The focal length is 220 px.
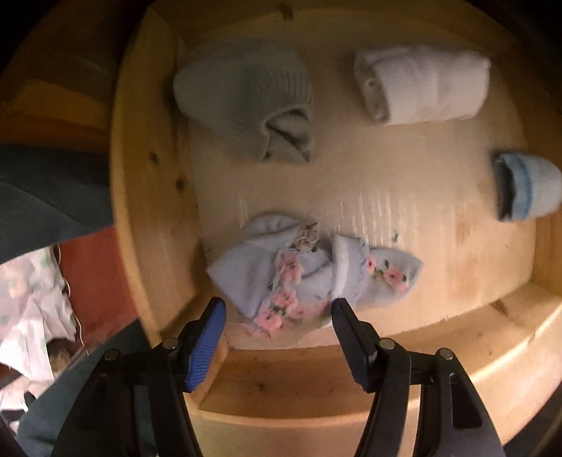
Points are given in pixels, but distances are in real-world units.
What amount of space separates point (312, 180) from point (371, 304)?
0.089m

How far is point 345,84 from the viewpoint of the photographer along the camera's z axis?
11.3 centimetres

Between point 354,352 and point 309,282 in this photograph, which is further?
point 309,282

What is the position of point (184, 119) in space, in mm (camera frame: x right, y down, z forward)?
(-62, -82, 118)

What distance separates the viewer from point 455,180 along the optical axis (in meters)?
0.114

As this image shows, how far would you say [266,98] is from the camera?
0.089 metres

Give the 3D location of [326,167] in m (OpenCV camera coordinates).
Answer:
(0.030, -0.046, 0.125)

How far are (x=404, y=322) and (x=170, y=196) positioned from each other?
7.01 inches

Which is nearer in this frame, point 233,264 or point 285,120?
point 285,120

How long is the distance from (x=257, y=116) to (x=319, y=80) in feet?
0.215

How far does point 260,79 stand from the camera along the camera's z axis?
0.286ft

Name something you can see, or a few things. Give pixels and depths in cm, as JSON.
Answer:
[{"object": "grey folded garment", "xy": [246, 102], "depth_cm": 8.9}, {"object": "open wooden drawer", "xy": [151, 211], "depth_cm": 9.1}]

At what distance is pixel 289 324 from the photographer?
11.8 cm

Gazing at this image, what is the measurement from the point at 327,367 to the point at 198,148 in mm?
175

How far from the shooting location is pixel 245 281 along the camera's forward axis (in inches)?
4.57

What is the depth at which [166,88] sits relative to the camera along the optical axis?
0.310 ft

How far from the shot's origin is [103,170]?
8.7cm

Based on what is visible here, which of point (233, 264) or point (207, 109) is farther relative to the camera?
point (233, 264)
